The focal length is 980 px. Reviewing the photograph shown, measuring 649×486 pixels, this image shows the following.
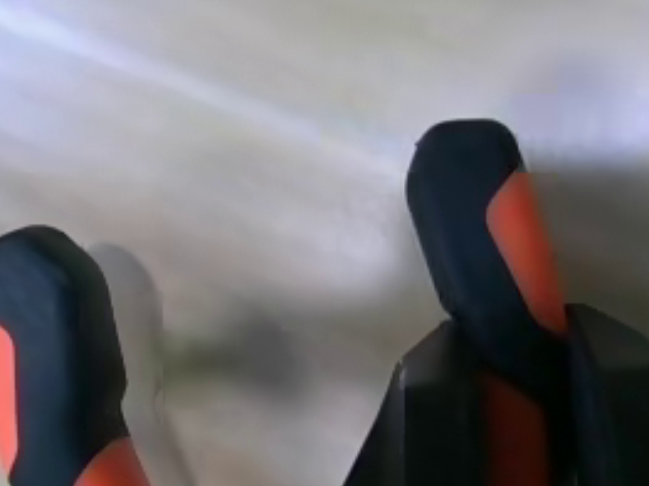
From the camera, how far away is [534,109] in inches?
6.00

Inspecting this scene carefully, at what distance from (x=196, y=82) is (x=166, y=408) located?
53 millimetres

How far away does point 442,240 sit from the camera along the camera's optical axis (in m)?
0.121

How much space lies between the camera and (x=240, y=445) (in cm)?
15.9

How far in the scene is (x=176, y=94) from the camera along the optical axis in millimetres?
164

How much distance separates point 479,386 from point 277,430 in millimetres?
52

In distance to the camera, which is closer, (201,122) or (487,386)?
(487,386)

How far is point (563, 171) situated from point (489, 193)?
0.118 ft

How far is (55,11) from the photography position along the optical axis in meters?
0.169

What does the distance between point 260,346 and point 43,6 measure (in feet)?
0.219

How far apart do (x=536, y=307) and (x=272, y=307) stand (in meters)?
0.053

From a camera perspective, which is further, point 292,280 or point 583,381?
point 292,280

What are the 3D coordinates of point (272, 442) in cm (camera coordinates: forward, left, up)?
(15.8, 0.8, -3.2)

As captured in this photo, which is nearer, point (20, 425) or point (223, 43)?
point (20, 425)

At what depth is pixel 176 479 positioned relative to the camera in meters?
0.161

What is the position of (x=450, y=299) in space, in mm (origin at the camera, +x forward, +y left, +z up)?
(121, -16, -7)

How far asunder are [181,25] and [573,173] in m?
0.068

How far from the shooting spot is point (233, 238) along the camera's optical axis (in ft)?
0.529

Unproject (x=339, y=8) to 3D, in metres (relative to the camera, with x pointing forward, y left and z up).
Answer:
(0.160, -0.003, 0.038)

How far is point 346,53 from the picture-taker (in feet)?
0.522

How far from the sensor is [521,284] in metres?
0.119
